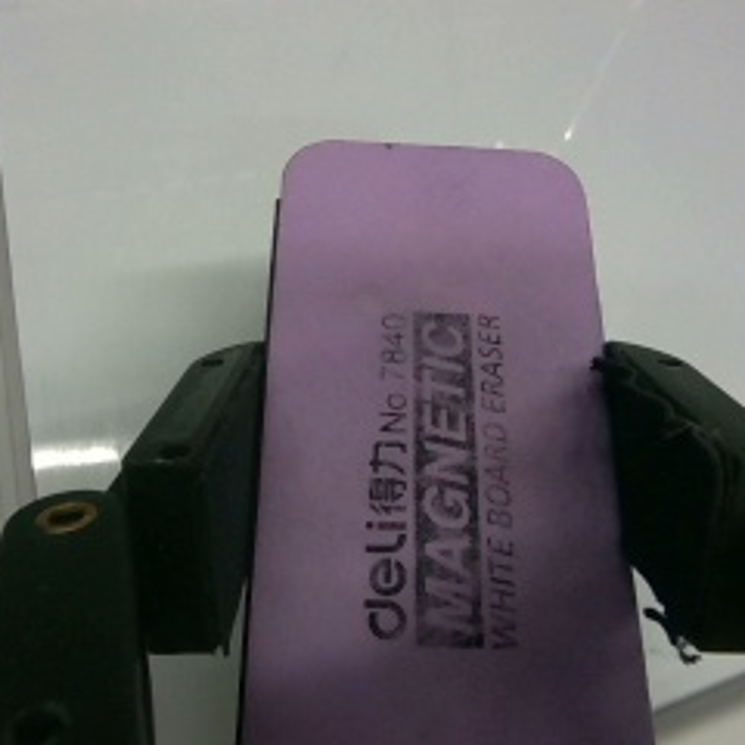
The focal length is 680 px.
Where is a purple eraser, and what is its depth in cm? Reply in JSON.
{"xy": [445, 631], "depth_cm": 7.7}
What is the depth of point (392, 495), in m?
0.083
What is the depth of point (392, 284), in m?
0.094
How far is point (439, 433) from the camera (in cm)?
8.6
